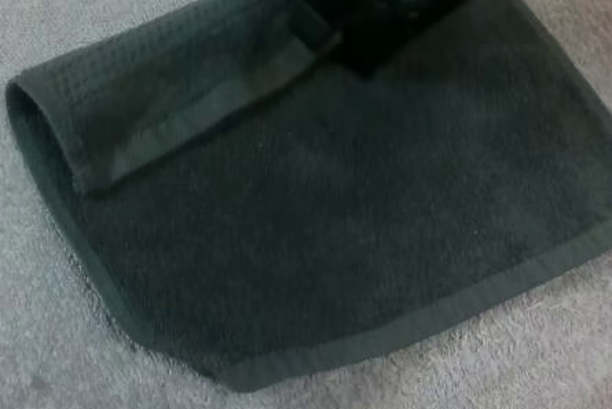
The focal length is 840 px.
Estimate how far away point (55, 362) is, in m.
0.369
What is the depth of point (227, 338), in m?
0.394
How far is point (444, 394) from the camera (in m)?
0.385
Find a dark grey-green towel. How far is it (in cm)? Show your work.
Location: (278, 215)
Edge pixels: (83, 264), (569, 61)
Apparent size = sqrt((569 - 83)^2 + (264 - 61)^2) = 527 px
Real size ≈ 28.0 cm
Depth = focal length * real size / apparent size = 840 * 28.0 / 527 = 44.6 cm
